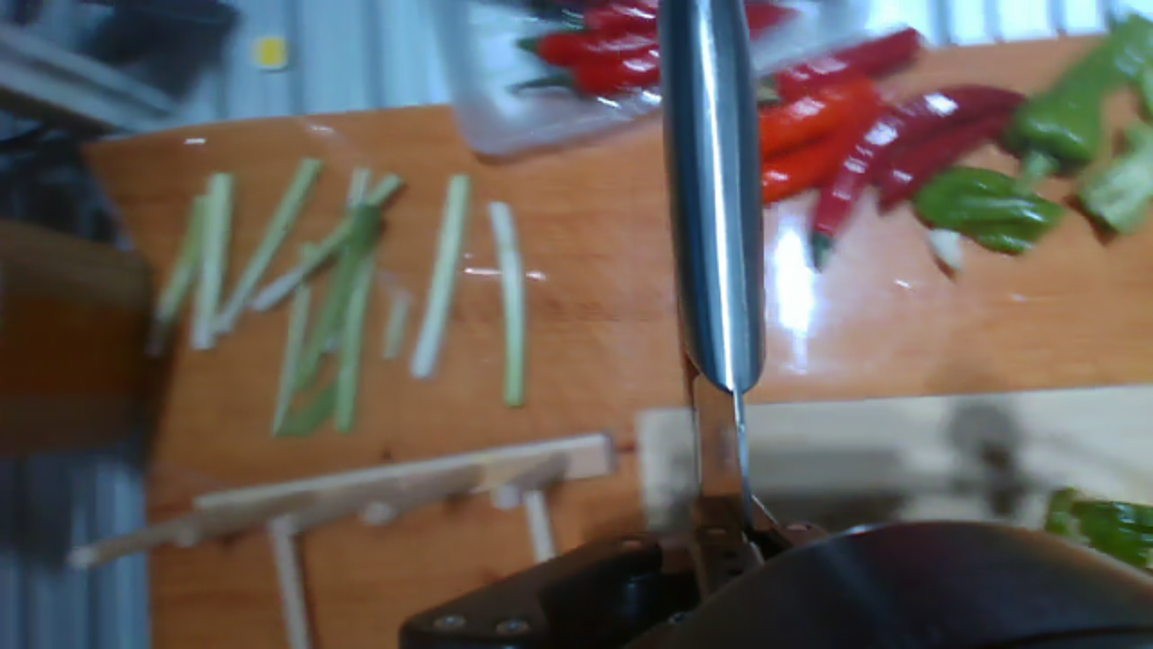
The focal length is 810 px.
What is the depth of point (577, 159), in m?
0.40
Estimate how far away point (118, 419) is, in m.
0.43
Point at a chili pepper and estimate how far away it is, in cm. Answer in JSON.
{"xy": [970, 204], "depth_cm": 34.9}
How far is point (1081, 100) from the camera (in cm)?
33.8
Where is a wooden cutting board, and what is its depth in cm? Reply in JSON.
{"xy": [883, 330], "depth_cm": 36.7}
